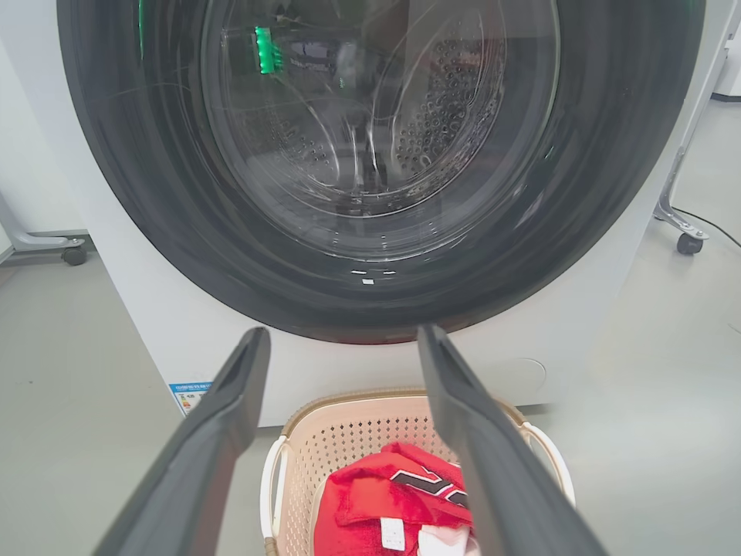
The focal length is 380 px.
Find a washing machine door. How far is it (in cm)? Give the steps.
Position in the image: (153, 194)
Endpoints: (102, 172), (647, 172)
Size in the image = 647 - 102 = 545 px
Real size ≈ 44.9 cm
Distance from the camera = focal length · real size / size in the image = 380 · 44.9 / 545 = 31.3 cm
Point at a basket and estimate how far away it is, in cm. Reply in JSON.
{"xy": [346, 402], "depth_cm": 45.6}
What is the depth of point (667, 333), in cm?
70.6
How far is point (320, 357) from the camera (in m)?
0.480
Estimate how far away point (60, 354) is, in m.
0.720
